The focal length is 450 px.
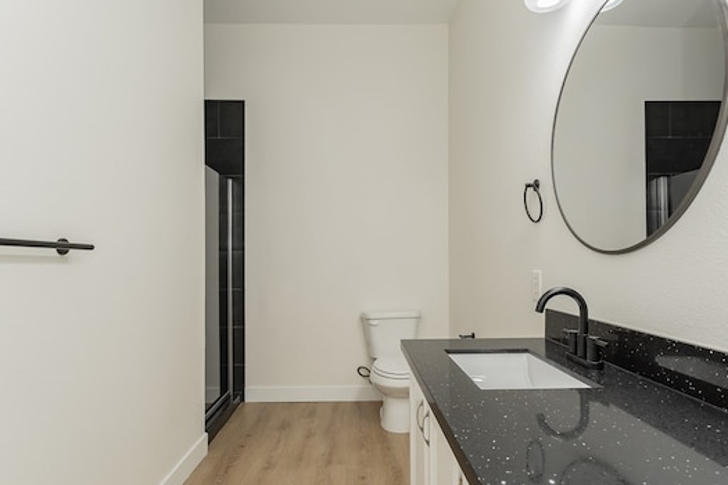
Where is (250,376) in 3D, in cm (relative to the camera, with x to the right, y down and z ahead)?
(-85, 100, 329)

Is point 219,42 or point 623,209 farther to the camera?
point 219,42

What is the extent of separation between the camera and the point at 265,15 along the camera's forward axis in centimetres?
325

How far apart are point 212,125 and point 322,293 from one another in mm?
1426

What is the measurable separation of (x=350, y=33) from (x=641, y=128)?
2.67m

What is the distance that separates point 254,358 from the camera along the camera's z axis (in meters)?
3.29

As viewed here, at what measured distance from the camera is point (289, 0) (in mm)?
3069

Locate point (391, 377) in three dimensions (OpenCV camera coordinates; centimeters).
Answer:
(16, 81, 263)

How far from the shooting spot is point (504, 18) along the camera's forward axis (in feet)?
7.21

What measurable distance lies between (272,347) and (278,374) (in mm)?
212

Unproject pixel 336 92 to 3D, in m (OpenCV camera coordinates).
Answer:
(-0.21, -1.13, 3.39)

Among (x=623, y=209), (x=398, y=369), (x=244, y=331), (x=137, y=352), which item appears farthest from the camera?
(x=244, y=331)

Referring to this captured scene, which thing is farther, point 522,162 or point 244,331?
point 244,331

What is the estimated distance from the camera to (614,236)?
50.7 inches

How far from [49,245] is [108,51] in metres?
0.78

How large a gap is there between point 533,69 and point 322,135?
183 centimetres

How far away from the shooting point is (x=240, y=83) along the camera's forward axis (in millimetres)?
3363

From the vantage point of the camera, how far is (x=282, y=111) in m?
3.37

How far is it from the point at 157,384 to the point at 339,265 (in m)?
1.69

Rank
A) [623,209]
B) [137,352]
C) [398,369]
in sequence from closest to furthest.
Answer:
1. [623,209]
2. [137,352]
3. [398,369]

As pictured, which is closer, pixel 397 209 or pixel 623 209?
pixel 623 209

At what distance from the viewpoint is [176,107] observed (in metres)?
2.10

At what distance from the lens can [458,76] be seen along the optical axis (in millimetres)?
3100
